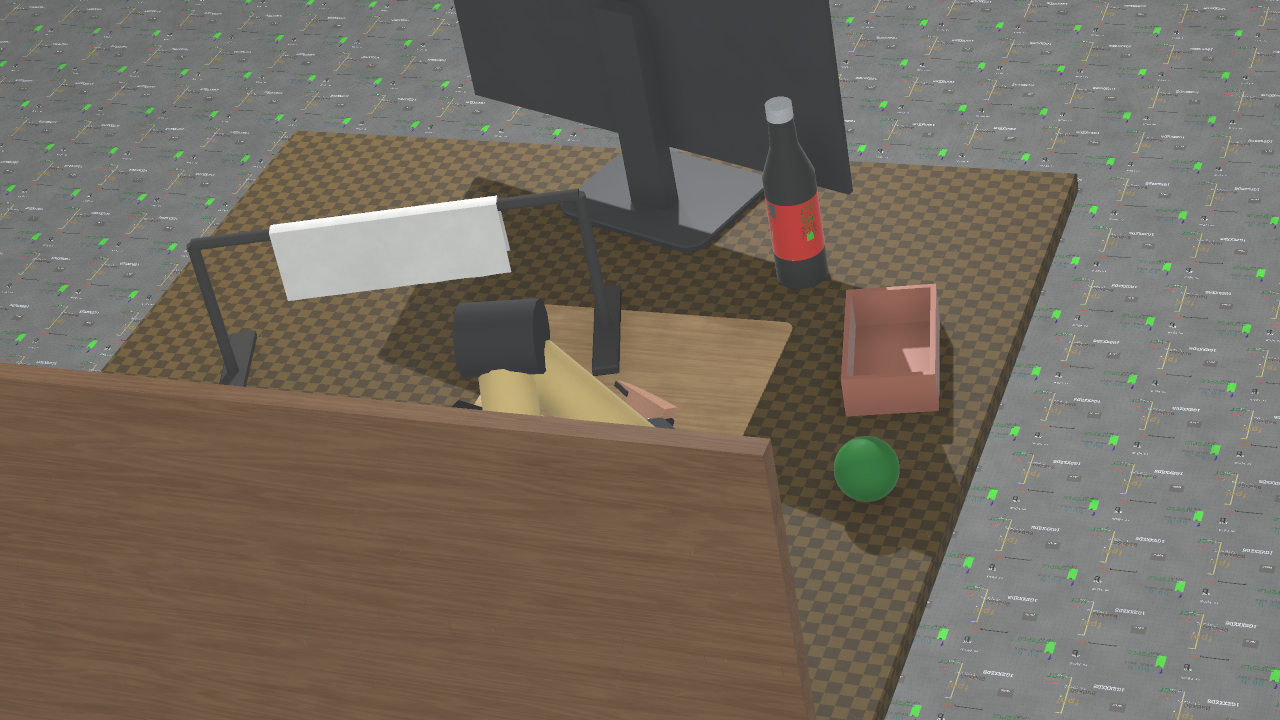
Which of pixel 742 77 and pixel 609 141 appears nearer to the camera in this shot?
pixel 742 77

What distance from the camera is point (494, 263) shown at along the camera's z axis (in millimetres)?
2726

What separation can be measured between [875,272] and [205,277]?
0.762m

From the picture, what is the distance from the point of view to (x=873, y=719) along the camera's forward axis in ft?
7.376

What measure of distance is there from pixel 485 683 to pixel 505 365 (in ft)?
0.924

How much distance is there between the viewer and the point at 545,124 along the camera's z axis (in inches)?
191.26

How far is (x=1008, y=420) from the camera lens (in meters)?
3.892

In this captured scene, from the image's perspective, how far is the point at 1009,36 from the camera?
4.845 meters

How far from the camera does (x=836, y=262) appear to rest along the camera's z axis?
2840 millimetres

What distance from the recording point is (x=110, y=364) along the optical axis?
2.910 metres

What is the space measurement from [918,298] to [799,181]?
0.612 feet

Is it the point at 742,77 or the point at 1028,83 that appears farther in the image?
the point at 1028,83

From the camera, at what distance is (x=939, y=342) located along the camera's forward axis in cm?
268.4

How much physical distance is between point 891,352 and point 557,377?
23.10 inches

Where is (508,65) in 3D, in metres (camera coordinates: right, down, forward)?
(-0.163, -0.366, 3.038)

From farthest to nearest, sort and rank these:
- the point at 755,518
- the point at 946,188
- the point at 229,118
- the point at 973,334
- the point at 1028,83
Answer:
the point at 229,118 > the point at 1028,83 > the point at 946,188 > the point at 973,334 > the point at 755,518

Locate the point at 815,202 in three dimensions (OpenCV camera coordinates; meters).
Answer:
(0.198, -0.178, 2.756)
